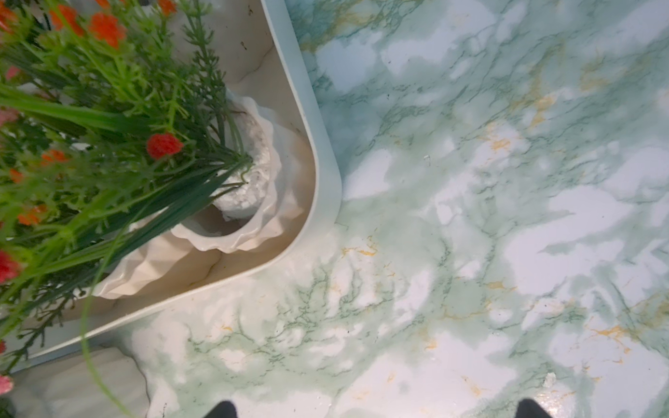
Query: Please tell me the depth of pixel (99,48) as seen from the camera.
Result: 11.3 cm
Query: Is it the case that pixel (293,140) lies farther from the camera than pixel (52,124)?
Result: yep
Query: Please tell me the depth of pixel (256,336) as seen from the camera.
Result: 26.3 cm
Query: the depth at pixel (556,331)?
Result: 20.3 cm
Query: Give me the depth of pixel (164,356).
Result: 28.5 cm
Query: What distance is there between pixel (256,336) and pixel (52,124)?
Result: 18.9 cm
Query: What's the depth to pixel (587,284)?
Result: 20.2 cm
